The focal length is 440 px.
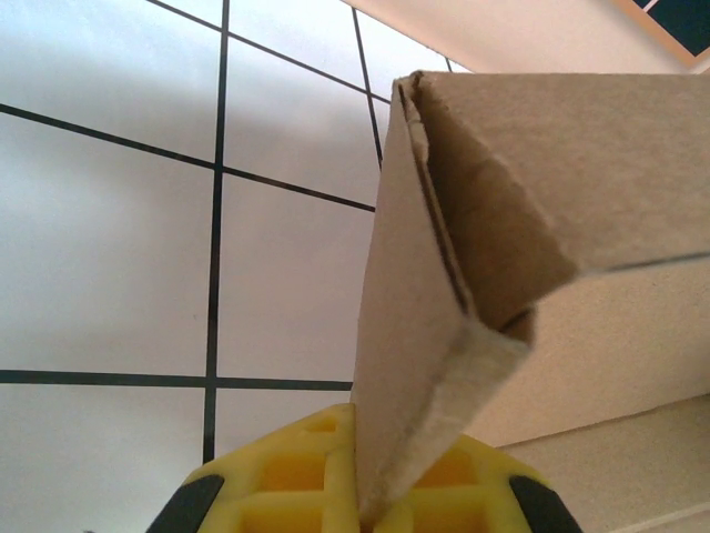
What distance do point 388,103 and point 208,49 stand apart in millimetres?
126

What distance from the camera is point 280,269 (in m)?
0.197

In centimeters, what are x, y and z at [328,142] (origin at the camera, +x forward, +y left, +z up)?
(25.5, 1.4, 7.3)

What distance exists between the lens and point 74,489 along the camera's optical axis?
125 millimetres

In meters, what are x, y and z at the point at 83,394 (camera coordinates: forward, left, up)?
(0.137, 0.085, -0.039)

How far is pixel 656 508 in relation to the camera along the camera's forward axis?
0.155m

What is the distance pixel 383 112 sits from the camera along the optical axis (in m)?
0.299

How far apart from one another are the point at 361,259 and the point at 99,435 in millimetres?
136

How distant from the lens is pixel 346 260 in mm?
221

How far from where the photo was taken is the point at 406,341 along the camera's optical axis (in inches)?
2.31

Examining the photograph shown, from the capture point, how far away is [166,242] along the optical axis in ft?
0.572

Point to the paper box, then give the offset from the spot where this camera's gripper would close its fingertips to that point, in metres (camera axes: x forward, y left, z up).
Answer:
[520, 167], offset (-0.031, -0.023, 0.049)

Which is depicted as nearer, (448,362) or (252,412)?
(448,362)

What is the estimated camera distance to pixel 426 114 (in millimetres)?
77

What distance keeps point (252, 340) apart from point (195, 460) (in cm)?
4.8

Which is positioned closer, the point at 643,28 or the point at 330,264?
the point at 330,264

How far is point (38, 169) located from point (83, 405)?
0.089 meters

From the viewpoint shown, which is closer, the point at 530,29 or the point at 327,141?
the point at 327,141
